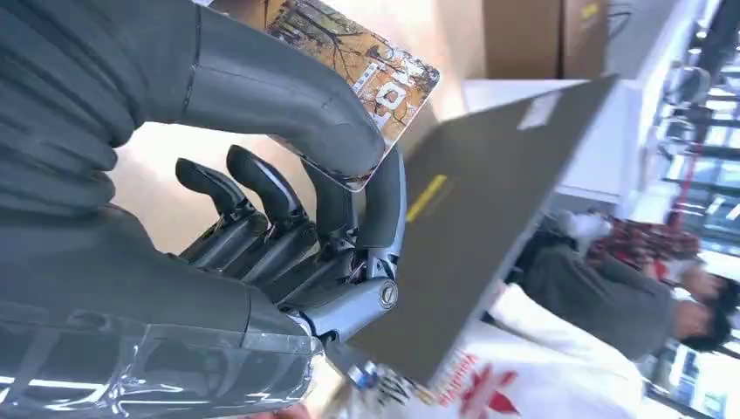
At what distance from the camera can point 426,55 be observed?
21.10 inches
